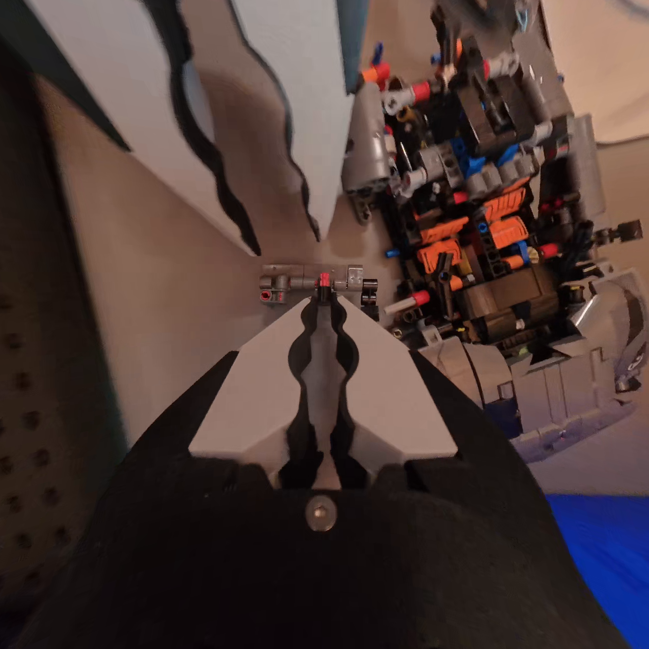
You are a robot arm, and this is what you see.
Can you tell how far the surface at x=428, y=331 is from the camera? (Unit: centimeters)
14.1 centimeters, roughly.
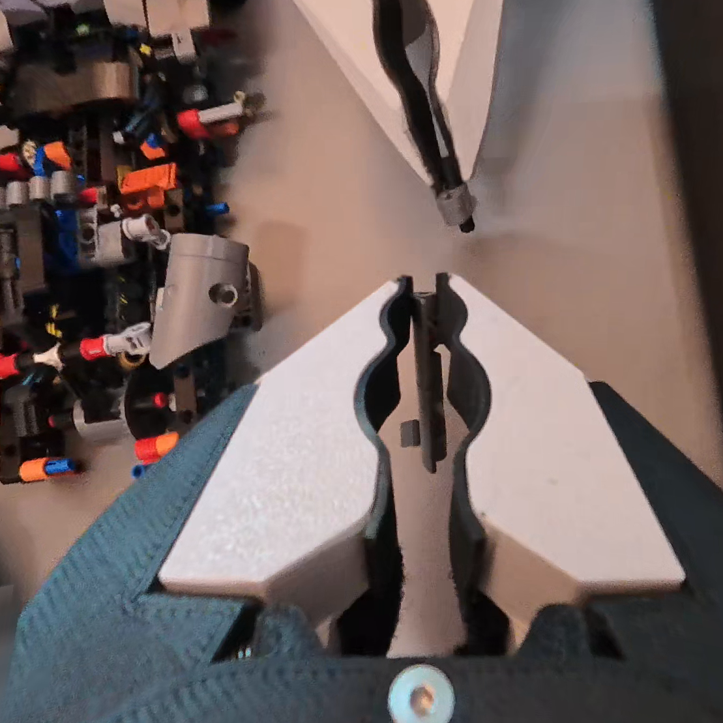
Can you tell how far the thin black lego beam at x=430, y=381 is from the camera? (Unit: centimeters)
14.3 centimeters, roughly.
